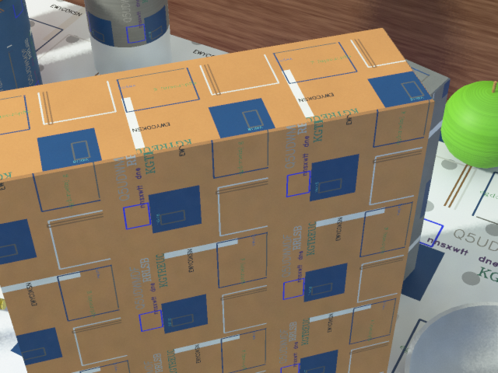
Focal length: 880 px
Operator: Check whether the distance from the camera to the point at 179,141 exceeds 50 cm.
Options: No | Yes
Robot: No
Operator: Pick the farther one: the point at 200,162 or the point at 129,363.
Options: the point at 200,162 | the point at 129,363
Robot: the point at 129,363
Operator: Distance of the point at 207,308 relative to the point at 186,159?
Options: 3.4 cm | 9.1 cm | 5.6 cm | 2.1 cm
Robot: 9.1 cm
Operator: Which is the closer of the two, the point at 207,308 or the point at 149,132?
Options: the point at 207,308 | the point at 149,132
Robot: the point at 149,132
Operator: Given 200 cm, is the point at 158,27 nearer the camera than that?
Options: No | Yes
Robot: Yes
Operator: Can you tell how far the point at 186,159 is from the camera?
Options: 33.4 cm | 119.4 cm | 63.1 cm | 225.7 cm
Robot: 33.4 cm
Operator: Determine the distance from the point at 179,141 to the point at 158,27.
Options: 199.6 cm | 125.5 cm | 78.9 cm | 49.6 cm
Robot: 49.6 cm
